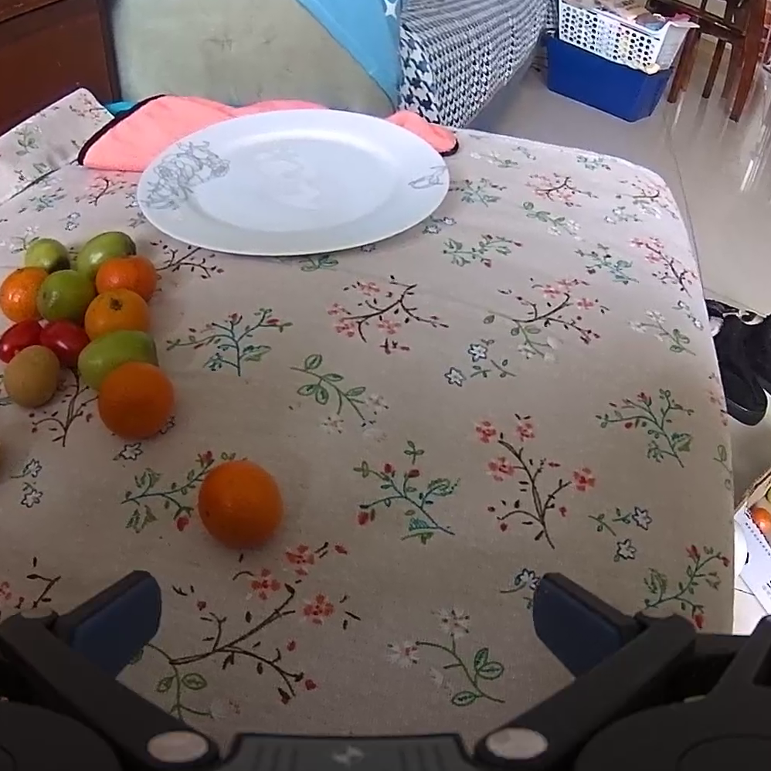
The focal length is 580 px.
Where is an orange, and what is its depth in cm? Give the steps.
Pixel: (239, 496)
Endpoints: (231, 461), (248, 547)
Size in the image = sqrt((248 - 231)^2 + (547 - 461)^2) = 88 px
Actual size ≈ 3.0 cm
Distance = focal length * actual size / size in the image = 580 * 3.0 / 88 = 19.8 cm
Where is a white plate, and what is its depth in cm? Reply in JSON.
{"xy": [278, 182], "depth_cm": 35.7}
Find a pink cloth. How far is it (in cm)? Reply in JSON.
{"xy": [132, 140], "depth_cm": 38.5}
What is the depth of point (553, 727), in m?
0.059
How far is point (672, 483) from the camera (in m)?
0.225
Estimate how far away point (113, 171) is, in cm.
39.9
